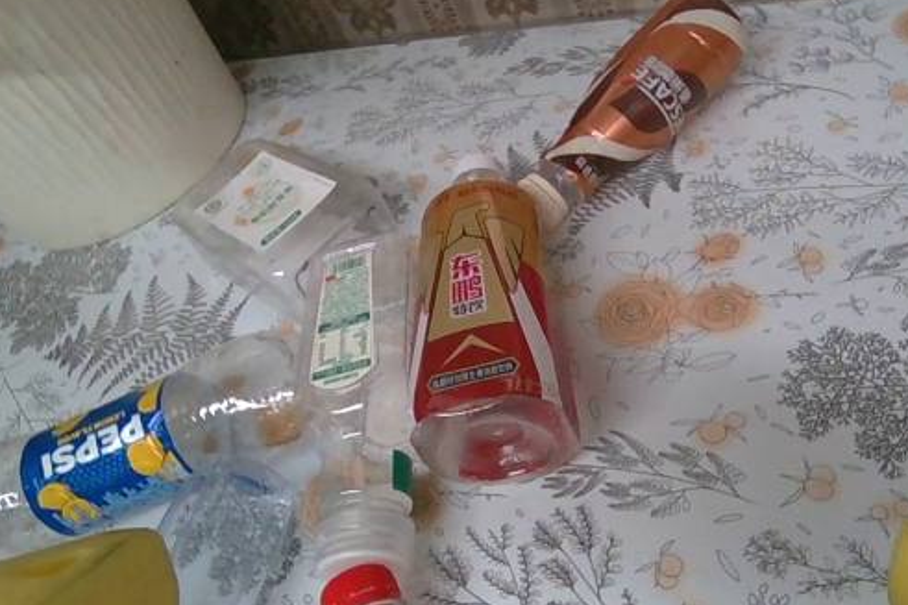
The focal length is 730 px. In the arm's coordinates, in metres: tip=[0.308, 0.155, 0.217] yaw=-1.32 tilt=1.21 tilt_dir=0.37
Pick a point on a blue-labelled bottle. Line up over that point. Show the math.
Blue-labelled bottle: pixel (34, 491)
Going straight down, the gripper lands: below the picture
Offset right in the picture ≈ -0.288 m
Offset up in the picture ≈ 0.124 m
Picture right, in the arm's axes = (cos(yaw), sin(yaw)) = (cos(-1.32), sin(-1.32)) = (0.248, -0.969)
Picture up, in the arm's axes = (-sin(yaw), cos(yaw)) = (0.969, 0.248)
Move = offset right × picture right + offset up × picture up = -0.288 × (0.248, -0.969) + 0.124 × (0.969, 0.248) = (0.049, 0.310) m
Goal = tip + move = (0.308, 0.155) + (0.049, 0.310) = (0.357, 0.465) m
Length of the move = √(0.049² + 0.310²) = 0.314 m
Lined up before the move (within 0.02 m)? 0.314 ≥ 0.02, so no
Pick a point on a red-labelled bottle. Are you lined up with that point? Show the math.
Red-labelled bottle: pixel (490, 383)
Going straight down, the gripper lands: below the picture
Offset right in the picture ≈ -0.055 m
Offset up in the picture ≈ 0.128 m
Picture right, in the arm's axes = (cos(yaw), sin(yaw)) = (cos(-1.32), sin(-1.32)) = (0.248, -0.969)
Picture up, in the arm's axes = (-sin(yaw), cos(yaw)) = (0.969, 0.248)
Move = offset right × picture right + offset up × picture up = -0.055 × (0.248, -0.969) + 0.128 × (0.969, 0.248) = (0.110, 0.085) m
Goal = tip + move = (0.308, 0.155) + (0.110, 0.085) = (0.418, 0.240) m
Length of the move = √(0.110² + 0.085²) = 0.139 m
Lined up (within 0.02 m)? 0.139 ≥ 0.02, so no
